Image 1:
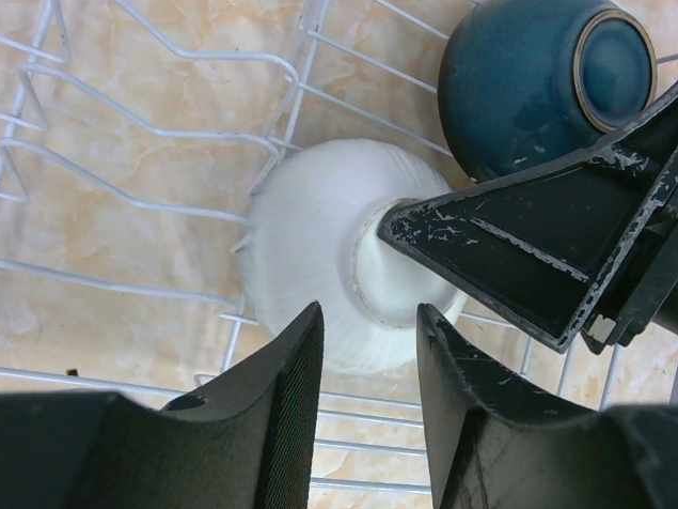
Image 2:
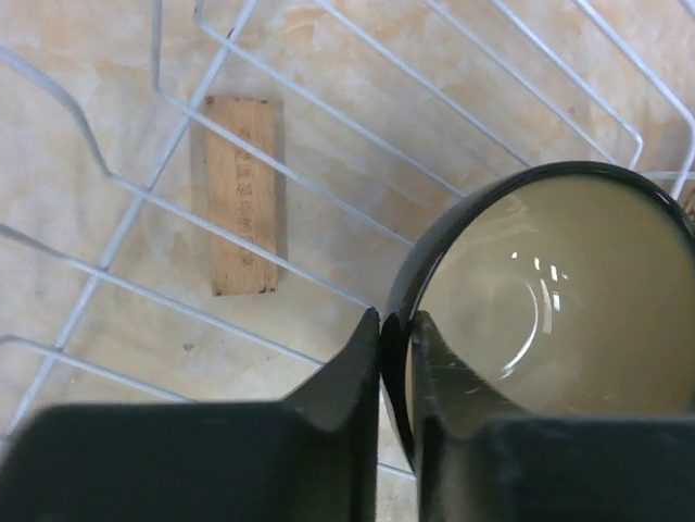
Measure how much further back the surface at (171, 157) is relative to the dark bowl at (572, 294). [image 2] The gap is 2.5 centimetres.
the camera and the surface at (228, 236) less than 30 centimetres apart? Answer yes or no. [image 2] Yes
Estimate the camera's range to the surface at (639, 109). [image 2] Roughly 26.0 centimetres from the viewpoint.
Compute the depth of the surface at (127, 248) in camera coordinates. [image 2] Close to 18.8 centimetres.
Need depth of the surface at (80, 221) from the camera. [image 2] It's roughly 18.2 centimetres from the lens.
